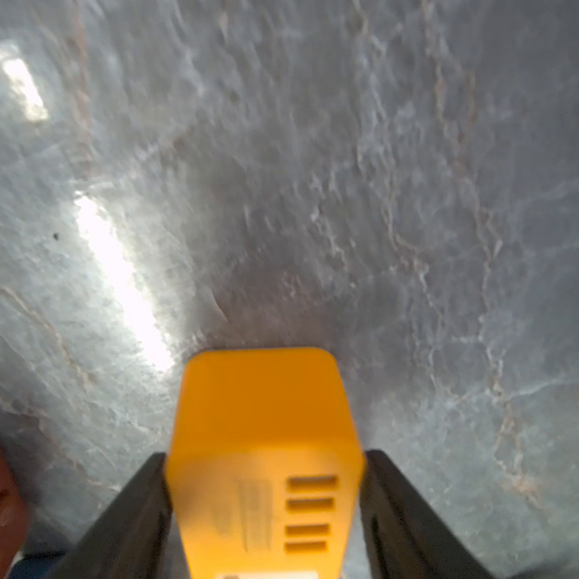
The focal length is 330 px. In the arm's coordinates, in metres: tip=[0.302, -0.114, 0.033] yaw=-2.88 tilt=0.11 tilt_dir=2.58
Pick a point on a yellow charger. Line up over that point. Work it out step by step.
Yellow charger: at (264, 459)
Where the gripper would land: (259, 469)
Error right in the picture ~ 0.000 m
Error up in the picture ~ 0.021 m
Picture right, in the arm's axes = (cos(yaw), sin(yaw)) = (cos(-2.88), sin(-2.88)) = (-0.966, -0.259)
Picture up, in the arm's axes = (-sin(yaw), cos(yaw)) = (0.259, -0.966)
Move = error right * picture right + error up * picture up = 0.000 * (-0.966, -0.259) + 0.021 * (0.259, -0.966) = (0.005, -0.020) m
Target = tip + move = (0.302, -0.114) + (0.005, -0.020) = (0.307, -0.134) m
Distance to move = sqrt(0.005**2 + (-0.020)**2) = 0.021 m
Lined up before the move (within 0.02 m)? 0.021 >= 0.02, so no
